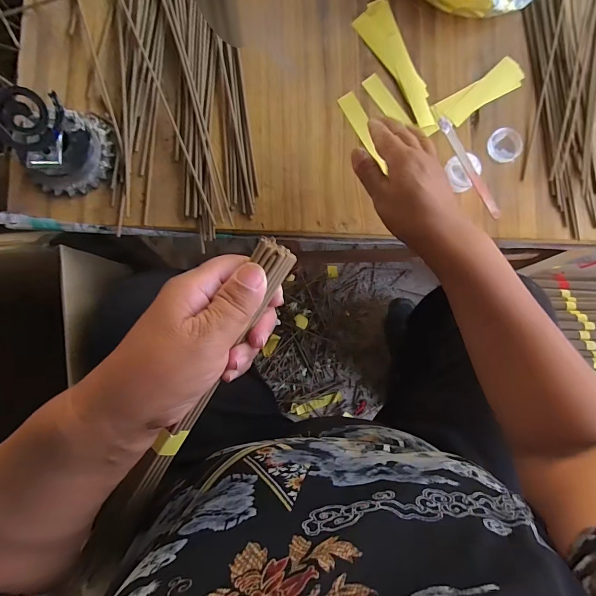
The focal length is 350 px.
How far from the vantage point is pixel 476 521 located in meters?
0.179

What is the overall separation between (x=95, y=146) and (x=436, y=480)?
42.7cm

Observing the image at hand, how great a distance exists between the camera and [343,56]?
1.373 ft

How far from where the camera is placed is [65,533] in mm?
205

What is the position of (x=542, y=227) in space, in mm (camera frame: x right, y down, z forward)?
(281, -79, 388)

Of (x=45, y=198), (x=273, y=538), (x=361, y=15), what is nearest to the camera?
(x=273, y=538)

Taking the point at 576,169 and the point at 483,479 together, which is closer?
the point at 483,479

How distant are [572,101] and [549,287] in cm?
50.5

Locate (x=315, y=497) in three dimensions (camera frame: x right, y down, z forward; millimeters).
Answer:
(11, 119, 199)

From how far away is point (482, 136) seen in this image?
0.405 meters

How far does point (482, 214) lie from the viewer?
1.279 feet

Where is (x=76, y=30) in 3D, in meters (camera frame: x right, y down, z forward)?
(-0.231, -0.279, 0.410)

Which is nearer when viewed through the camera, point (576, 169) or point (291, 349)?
point (576, 169)

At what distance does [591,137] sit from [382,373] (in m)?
0.538

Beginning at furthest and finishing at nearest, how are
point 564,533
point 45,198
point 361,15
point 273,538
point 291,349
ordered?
point 291,349, point 361,15, point 45,198, point 564,533, point 273,538

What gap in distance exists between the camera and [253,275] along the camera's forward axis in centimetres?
19.3

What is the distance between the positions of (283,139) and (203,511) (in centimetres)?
36.0

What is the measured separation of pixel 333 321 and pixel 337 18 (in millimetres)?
530

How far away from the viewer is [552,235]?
388mm

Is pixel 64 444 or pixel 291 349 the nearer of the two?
pixel 64 444

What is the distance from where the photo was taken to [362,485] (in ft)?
0.675

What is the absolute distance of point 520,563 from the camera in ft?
0.488

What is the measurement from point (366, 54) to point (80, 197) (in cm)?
35.0
